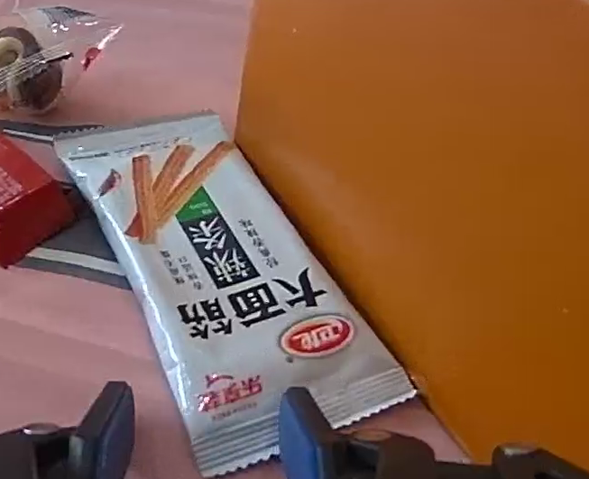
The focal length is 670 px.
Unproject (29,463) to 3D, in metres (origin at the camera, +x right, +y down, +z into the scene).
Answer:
(-0.035, 0.030, 0.082)

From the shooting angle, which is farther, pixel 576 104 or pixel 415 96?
pixel 415 96

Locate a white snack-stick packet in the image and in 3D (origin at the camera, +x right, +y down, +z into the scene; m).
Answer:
(229,286), at (-0.018, 0.013, 0.192)

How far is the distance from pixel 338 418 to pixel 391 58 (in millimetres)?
93

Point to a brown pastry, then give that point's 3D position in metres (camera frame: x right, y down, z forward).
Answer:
(22,65), at (-0.100, -0.065, 0.231)

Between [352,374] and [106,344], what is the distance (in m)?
0.068

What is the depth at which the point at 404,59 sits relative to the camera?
164mm

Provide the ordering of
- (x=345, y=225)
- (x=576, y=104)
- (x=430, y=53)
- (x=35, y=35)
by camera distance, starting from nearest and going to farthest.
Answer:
(x=576, y=104)
(x=430, y=53)
(x=345, y=225)
(x=35, y=35)

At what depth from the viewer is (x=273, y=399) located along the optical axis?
0.561 feet

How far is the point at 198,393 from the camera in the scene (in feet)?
0.548

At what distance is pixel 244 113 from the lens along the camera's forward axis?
239 millimetres

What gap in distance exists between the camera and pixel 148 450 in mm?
158

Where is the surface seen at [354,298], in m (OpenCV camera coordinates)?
(0.019, 0.018, 0.209)

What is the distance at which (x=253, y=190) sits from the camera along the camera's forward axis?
22.4 cm

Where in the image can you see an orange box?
(536, 196)

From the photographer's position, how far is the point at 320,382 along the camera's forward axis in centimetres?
17.9

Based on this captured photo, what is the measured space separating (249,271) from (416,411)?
63 millimetres

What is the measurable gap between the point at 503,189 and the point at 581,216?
22mm

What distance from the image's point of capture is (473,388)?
0.171m

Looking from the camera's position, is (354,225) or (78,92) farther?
(78,92)
